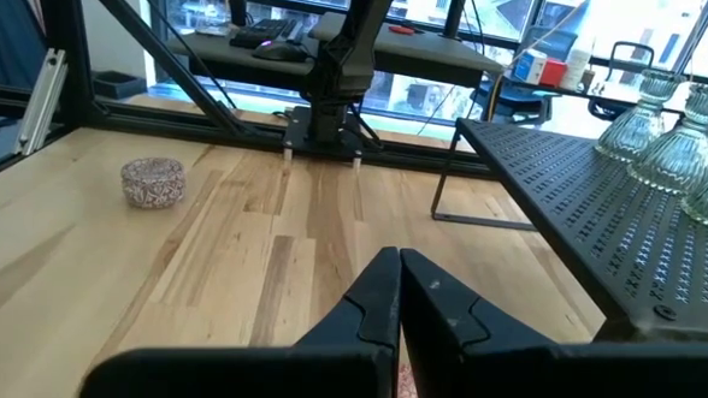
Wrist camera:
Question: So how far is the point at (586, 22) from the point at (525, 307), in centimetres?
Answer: about 336.3 centimetres

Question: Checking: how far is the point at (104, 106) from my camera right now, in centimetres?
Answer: about 60.4 centimetres

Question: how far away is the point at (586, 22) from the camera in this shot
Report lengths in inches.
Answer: about 115.7 inches

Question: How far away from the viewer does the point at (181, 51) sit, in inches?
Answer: about 33.0 inches

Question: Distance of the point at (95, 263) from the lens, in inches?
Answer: about 13.7 inches

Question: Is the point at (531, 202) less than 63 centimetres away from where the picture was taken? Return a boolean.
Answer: true

